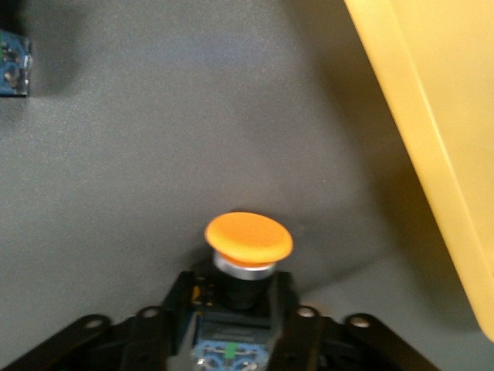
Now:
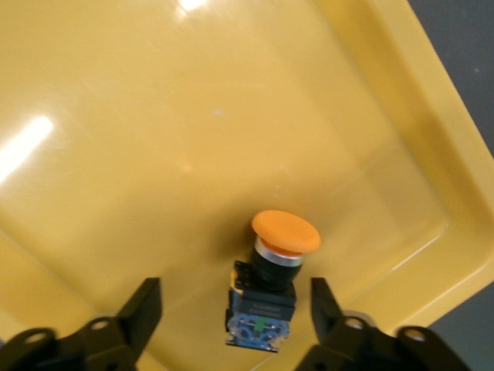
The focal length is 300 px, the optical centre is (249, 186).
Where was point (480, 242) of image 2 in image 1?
out of view
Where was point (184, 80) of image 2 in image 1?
out of view
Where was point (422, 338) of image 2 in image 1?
on the gripper
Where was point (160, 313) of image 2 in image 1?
on the gripper
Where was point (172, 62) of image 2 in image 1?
out of view
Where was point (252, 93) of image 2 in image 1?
out of view
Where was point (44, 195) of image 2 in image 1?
out of view
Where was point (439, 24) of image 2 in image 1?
out of view
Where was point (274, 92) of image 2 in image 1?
out of view
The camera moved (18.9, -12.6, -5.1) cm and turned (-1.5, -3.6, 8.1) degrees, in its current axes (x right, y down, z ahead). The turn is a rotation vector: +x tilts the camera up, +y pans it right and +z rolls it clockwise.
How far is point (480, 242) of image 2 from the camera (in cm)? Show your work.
Same point in image 1: out of view, so can't triangulate
Depth ~ 18.2 cm
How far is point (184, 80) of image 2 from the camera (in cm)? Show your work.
Same point in image 1: out of view, so can't triangulate
Depth ~ 15.9 cm
